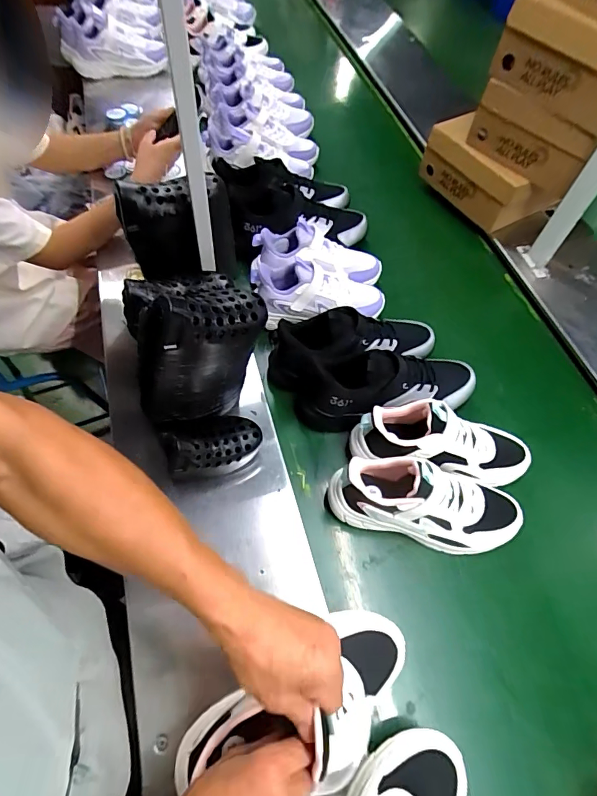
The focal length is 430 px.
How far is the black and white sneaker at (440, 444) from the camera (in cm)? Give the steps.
Edges: (354, 426), (531, 463)
Real size parallel to the image plane: about 25.8 cm
Apparent size = sqrt((531 - 354)^2 + (463 - 426)^2) = 181 px
Distance = focal length * real size / apparent size = 430 * 25.8 / 181 = 61.3 cm
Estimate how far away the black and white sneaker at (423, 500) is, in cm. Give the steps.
Edges: (331, 477), (519, 530)
Real size parallel to the image plane: about 25.9 cm
Apparent size = sqrt((519 - 331)^2 + (530 - 477)^2) = 195 px
Distance = focal length * real size / apparent size = 430 * 25.9 / 195 = 57.1 cm
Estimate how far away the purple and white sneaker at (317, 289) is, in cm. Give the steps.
Edges: (266, 307), (384, 294)
Real size parallel to the image plane: about 20.7 cm
Apparent size = sqrt((384 - 266)^2 + (307 - 294)^2) = 119 px
Distance = focal length * real size / apparent size = 430 * 20.7 / 119 = 74.8 cm
